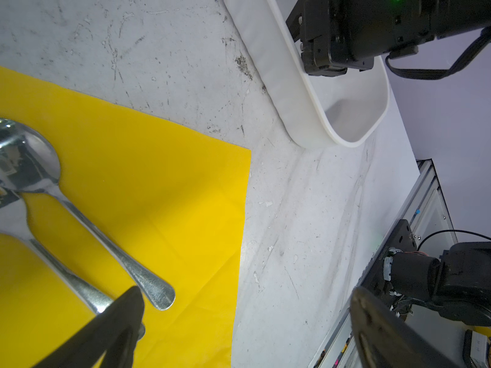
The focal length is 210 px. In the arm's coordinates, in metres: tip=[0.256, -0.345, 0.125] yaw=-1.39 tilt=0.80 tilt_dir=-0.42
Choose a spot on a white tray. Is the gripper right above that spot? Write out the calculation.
White tray: pixel (322, 113)
Where the gripper would land: (186, 261)
Offset right in the image ≈ 0.107 m
Offset up in the image ≈ 0.129 m
Image right, in the arm's axes = (cos(yaw), sin(yaw)) = (cos(-1.39), sin(-1.39)) = (0.180, -0.984)
Image up, in the arm's axes = (-sin(yaw), cos(yaw)) = (0.984, 0.180)
Move = offset right × image right + offset up × image up = 0.107 × (0.180, -0.984) + 0.129 × (0.984, 0.180) = (0.146, -0.082) m
Target = tip + move = (0.256, -0.345) + (0.146, -0.082) = (0.402, -0.427) m
Distance to move = √(0.146² + (-0.082)²) = 0.167 m
Lined up (within 0.02 m)? 0.167 ≥ 0.02, so no
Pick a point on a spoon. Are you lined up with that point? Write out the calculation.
Spoon: pixel (7, 151)
Where the gripper would land: (186, 261)
Offset right in the image ≈ -0.113 m
Offset up in the image ≈ 0.072 m
Image right, in the arm's axes = (cos(yaw), sin(yaw)) = (cos(-1.39), sin(-1.39)) = (0.180, -0.984)
Image up, in the arm's axes = (-sin(yaw), cos(yaw)) = (0.984, 0.180)
Move = offset right × image right + offset up × image up = -0.113 × (0.180, -0.984) + 0.072 × (0.984, 0.180) = (0.051, 0.124) m
Target = tip + move = (0.256, -0.345) + (0.051, 0.124) = (0.307, -0.221) m
Distance to move = √(0.051² + 0.124²) = 0.134 m
Lined up (within 0.02 m)? 0.134 ≥ 0.02, so no
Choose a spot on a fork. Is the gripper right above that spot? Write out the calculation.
Fork: pixel (12, 223)
Where the gripper would land: (186, 261)
Offset right in the image ≈ -0.111 m
Offset up in the image ≈ 0.033 m
Image right, in the arm's axes = (cos(yaw), sin(yaw)) = (cos(-1.39), sin(-1.39)) = (0.180, -0.984)
Image up, in the arm's axes = (-sin(yaw), cos(yaw)) = (0.984, 0.180)
Move = offset right × image right + offset up × image up = -0.111 × (0.180, -0.984) + 0.033 × (0.984, 0.180) = (0.012, 0.115) m
Target = tip + move = (0.256, -0.345) + (0.012, 0.115) = (0.268, -0.230) m
Distance to move = √(0.012² + 0.115²) = 0.116 m
Lined up (within 0.02 m)? 0.116 ≥ 0.02, so no
